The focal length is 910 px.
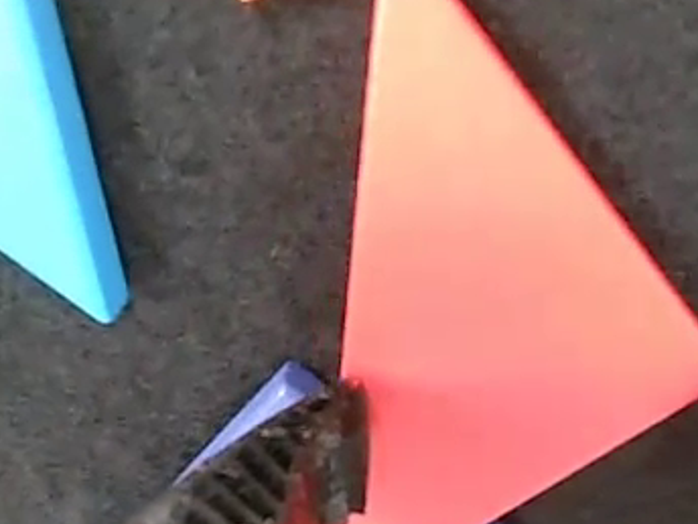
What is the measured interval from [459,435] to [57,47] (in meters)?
0.070

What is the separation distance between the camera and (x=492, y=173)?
0.107m

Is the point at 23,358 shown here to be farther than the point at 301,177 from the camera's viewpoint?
Yes

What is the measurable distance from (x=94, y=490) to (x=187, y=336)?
0.036 m

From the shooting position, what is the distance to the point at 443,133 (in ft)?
0.348

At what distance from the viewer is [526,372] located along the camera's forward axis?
0.119 meters

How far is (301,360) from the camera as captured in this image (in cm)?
12.5

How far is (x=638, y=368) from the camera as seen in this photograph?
0.115 metres

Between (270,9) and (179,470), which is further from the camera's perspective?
(179,470)

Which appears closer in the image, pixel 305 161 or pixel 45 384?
pixel 305 161

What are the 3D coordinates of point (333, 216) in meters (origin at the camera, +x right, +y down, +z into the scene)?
(-0.002, -0.006, 0.114)

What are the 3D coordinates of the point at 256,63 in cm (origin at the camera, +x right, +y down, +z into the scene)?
(-1.0, -2.2, 10.6)

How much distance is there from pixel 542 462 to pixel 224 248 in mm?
52

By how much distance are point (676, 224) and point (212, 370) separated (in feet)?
0.211

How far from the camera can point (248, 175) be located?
0.112 metres

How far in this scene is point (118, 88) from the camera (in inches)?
4.33

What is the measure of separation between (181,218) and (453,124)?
0.119 feet

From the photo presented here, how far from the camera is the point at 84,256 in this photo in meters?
0.120

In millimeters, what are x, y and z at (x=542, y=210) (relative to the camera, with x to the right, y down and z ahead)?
(23, -6, 108)

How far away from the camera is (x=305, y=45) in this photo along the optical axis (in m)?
0.104
